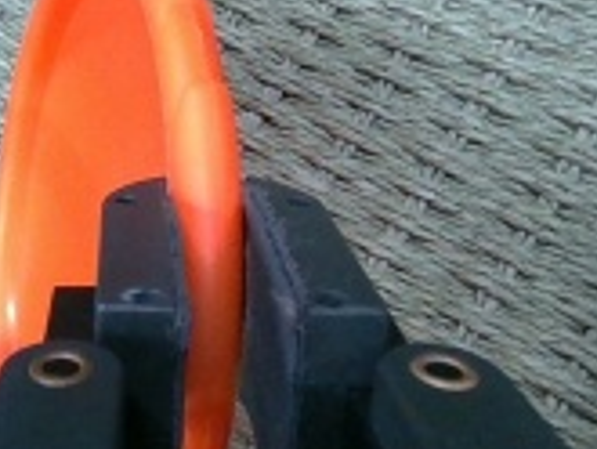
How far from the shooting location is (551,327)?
21.5 cm

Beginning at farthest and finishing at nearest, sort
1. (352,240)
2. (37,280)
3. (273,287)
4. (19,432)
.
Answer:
1. (352,240)
2. (37,280)
3. (273,287)
4. (19,432)

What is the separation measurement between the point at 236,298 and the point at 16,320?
0.436ft

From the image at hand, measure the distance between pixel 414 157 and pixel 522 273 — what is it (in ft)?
0.133

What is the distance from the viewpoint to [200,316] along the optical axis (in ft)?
0.293

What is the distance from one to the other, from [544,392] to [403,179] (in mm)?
63

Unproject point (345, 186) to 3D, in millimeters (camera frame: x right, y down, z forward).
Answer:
(12, -11, 228)

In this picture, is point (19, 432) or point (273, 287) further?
point (273, 287)

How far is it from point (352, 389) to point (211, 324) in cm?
2.0

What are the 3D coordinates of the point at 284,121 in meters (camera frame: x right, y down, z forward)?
(-0.005, -0.030, 0.233)

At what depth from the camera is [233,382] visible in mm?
92

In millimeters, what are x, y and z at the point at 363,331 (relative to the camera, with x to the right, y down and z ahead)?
(6, 10, 76)

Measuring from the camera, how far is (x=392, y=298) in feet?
0.717

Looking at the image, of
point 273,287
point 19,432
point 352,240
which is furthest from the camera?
point 352,240

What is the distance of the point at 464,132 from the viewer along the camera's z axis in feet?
0.749

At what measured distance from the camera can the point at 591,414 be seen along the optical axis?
20.9cm

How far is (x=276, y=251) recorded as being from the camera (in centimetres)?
8.7

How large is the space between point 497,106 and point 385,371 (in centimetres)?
16.9

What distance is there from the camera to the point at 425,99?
0.231 m

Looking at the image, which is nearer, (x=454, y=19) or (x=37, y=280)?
(x=37, y=280)

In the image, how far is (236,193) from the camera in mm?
95

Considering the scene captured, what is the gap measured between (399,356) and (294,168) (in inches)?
6.21
